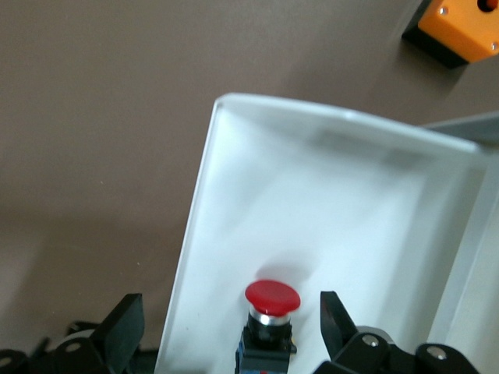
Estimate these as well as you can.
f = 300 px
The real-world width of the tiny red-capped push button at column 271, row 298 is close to 38 mm.
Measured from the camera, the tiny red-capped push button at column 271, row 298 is 198 mm away.
